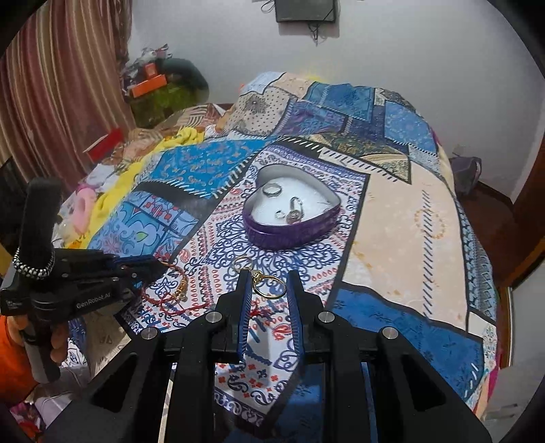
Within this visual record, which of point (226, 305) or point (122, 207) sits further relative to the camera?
point (122, 207)

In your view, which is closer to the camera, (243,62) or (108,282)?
(108,282)

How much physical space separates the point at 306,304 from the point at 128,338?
162 millimetres

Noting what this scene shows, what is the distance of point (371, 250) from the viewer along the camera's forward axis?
0.657 ft

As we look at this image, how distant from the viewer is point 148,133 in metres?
0.916

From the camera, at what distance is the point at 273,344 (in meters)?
0.135

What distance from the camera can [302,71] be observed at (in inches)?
47.08

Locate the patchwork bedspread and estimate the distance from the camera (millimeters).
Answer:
[392, 211], 243 millimeters

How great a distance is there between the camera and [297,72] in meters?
1.213

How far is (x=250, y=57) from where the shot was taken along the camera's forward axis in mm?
1221

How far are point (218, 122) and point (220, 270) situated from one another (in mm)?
726

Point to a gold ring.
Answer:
[269, 286]

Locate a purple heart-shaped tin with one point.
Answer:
(293, 218)

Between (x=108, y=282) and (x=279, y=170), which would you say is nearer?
(x=108, y=282)

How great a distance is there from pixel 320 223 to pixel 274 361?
131 mm

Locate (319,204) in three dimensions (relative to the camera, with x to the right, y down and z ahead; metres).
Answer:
(0.058, -0.022, 0.219)

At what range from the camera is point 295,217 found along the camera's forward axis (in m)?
0.201

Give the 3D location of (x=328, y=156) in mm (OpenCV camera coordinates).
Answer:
(101, -110, 313)

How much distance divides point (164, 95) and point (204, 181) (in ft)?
5.023

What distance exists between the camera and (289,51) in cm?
110.7
